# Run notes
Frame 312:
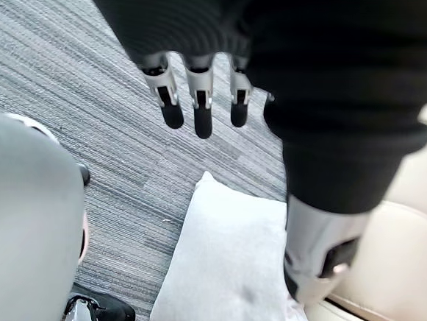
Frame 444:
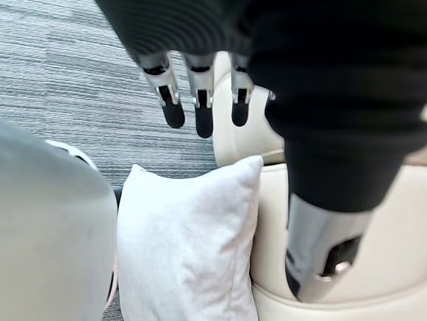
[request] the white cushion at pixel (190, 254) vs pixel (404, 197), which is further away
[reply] Pixel (404, 197)
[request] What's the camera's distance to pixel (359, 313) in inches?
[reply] 11.3 in
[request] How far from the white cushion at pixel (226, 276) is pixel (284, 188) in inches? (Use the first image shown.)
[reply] 17.2 in
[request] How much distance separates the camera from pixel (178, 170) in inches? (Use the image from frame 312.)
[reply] 24.2 in
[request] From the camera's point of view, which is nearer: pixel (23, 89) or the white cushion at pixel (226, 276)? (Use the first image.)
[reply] The white cushion at pixel (226, 276)
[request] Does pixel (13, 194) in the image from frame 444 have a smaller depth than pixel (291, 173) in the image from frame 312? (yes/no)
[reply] No
